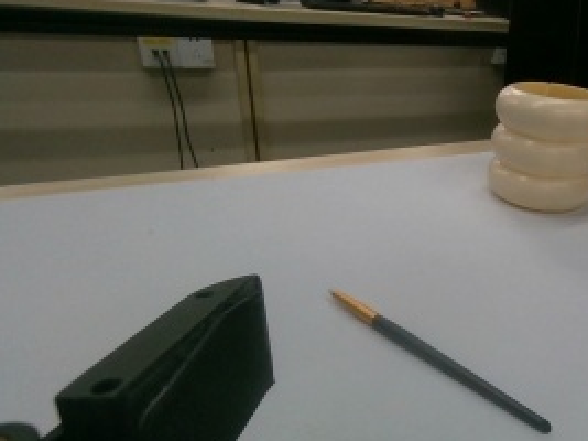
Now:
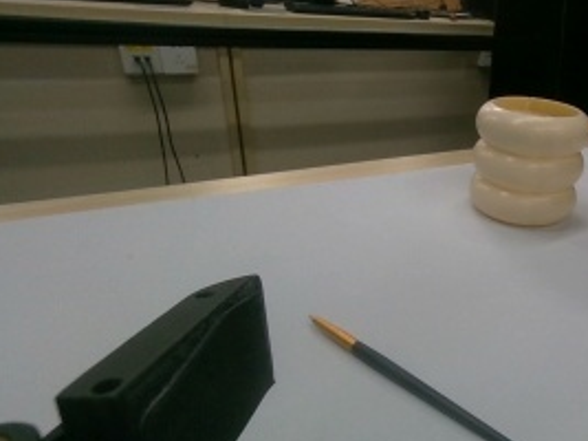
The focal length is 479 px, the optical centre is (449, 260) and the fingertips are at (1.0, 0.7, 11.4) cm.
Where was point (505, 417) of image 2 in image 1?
[527, 392]
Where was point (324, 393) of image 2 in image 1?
[344, 365]
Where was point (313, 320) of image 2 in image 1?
[332, 294]
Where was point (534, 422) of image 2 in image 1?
[556, 396]
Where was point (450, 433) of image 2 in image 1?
[472, 406]
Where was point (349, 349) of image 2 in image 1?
[369, 323]
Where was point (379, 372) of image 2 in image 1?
[400, 345]
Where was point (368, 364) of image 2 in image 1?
[389, 338]
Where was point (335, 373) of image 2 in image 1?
[355, 348]
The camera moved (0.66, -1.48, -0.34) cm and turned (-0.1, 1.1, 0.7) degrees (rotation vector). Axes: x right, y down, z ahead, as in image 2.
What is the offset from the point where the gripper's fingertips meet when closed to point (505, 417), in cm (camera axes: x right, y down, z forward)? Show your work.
Match in image 1: (527, 392)
Lens distortion: small
With the camera's turn undone = (527, 392) rotated by (0.1, -1.1, -0.7) degrees = (519, 390)
Shift in y = 390 - 417 = -27 px
Pixels from centre = 390 - 260 = 130 px
Depth = (focal length * move down - pixels from centre * move ahead) / shift = (479 * (-1.48) - 130 * (-0.34)) / (-27) = (-708.92 - (-44.2)) / (-27) = -664.72 / (-27) = 24.6 cm
Right of the camera = (x - centre x) * depth / focal length = (505 - 449) * 24.6 / 479 = 2.9 cm
Down from the camera = (y - centre y) * depth / focal length = (417 - 260) * 24.6 / 479 = 8.1 cm
Offset = (right, down, depth) - fingertips = (2.9, 8.1, 24.6) - (1.0, 0.7, 11.4) = (1.9, 7.4, 13.2) cm
Between the fingers? no
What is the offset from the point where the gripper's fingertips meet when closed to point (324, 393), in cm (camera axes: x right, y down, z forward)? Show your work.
Match in image 1: (344, 365)
Lens distortion: small
With the camera's turn undone = (344, 365) rotated by (0.1, -1.1, -0.7) degrees = (336, 366)
Shift in y = 366 - 393 = -27 px
Pixels from centre = 366 - 260 = 106 px
Depth = (focal length * move down - pixels from centre * move ahead) / shift = (479 * (-1.48) - 106 * (-0.34)) / (-27) = (-708.92 - (-36.04)) / (-27) = -672.88 / (-27) = 24.9 cm
Right of the camera = (x - centre x) * depth / focal length = (324 - 449) * 24.9 / 479 = -6.5 cm
Down from the camera = (y - centre y) * depth / focal length = (393 - 260) * 24.9 / 479 = 6.9 cm
Offset = (right, down, depth) - fingertips = (-6.5, 6.9, 24.9) - (1.0, 0.7, 11.4) = (-7.5, 6.2, 13.5) cm
Between the fingers? no
